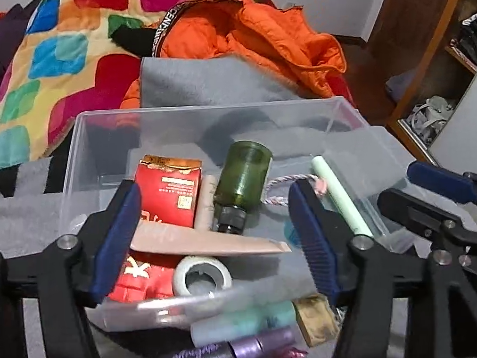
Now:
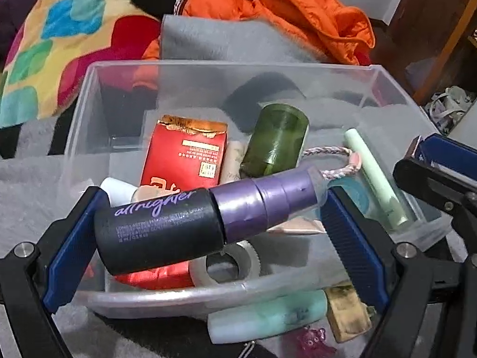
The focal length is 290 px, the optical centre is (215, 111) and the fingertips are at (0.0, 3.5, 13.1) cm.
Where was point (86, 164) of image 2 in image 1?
[80, 200]
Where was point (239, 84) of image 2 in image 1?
[214, 120]
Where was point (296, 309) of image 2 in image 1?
[267, 317]
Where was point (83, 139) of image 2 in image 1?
[76, 178]
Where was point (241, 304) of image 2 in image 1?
[219, 313]
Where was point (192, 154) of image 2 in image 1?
[170, 189]
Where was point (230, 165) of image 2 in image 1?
[205, 197]
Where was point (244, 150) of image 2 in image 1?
[216, 183]
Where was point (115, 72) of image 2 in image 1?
[101, 117]
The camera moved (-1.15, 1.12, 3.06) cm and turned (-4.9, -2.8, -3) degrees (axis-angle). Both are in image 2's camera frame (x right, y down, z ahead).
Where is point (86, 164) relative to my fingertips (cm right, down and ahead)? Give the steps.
Same point in image 1: (80, 200)
Lens distortion: too large to triangulate
Estimated depth ≈ 15.6 cm
Right of the camera ≈ -7.6 cm
Down from the camera ≈ 3.2 cm
From the fingertips = (right, down, depth) - fingertips = (-7.6, 3.2, 15.6) - (0.0, 3.5, 13.1) = (-7.6, -0.3, 2.5) cm
Would closing now pinch that exact spot? no
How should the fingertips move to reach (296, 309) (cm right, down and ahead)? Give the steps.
Same point in image 1: (267, 317)
Lens distortion: too large to triangulate
Estimated depth ≈ 13.3 cm
Right of the camera ≈ 4.6 cm
Down from the camera ≈ 11.4 cm
From the fingertips = (right, down, depth) - fingertips = (4.6, 11.4, 13.3) - (0.0, 3.5, 13.1) = (4.6, 7.9, 0.2) cm
Would closing now pinch that exact spot? no
